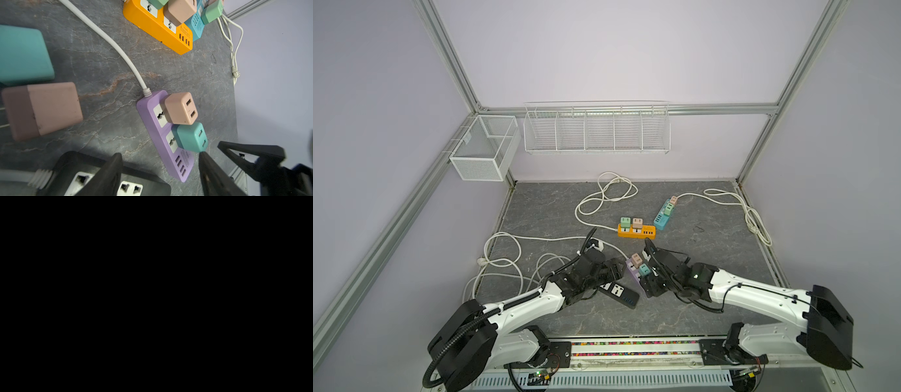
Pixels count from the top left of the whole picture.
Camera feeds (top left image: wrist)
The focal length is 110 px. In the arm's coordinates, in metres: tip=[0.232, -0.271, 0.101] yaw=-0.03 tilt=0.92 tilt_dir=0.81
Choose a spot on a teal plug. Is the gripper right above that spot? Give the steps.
Teal plug: at (190, 137)
Going straight down, the gripper lands at: (116, 142)
Error right in the image ~ 0.085 m
Error up in the image ~ 0.005 m
Image right, in the arm's axes = (cos(yaw), sin(yaw)) = (cos(-0.03), sin(-0.03)) = (1.000, -0.030)
Image up, in the arm's axes = (-sin(yaw), cos(yaw)) = (0.030, 1.000)
Move = error right * image right + error up * image up = 0.085 * (1.000, -0.030) + 0.005 * (0.030, 1.000) = (0.085, 0.002) m
Target = tip + move = (0.232, -0.271) + (0.085, 0.002) = (0.317, -0.269) m
Distance to move = sqrt(0.085**2 + 0.002**2) = 0.085 m
Lined up (within 0.02 m)? 0.085 >= 0.02, so no
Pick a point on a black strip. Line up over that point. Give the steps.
Black strip: at (129, 186)
Going straight down, the gripper lands at: (116, 142)
Error right in the image ~ 0.006 m
Error up in the image ~ -0.045 m
Image right, in the arm's axes = (cos(yaw), sin(yaw)) = (cos(-0.03), sin(-0.03)) = (1.000, -0.030)
Image up, in the arm's axes = (-sin(yaw), cos(yaw)) = (0.030, 1.000)
Move = error right * image right + error up * image up = 0.006 * (1.000, -0.030) + (-0.045) * (0.030, 1.000) = (0.005, -0.045) m
Target = tip + move = (0.232, -0.271) + (0.005, -0.045) = (0.237, -0.316) m
Distance to move = sqrt(0.005**2 + (-0.045)**2) = 0.045 m
Already lined up (within 0.02 m)? 0.045 >= 0.02, so no
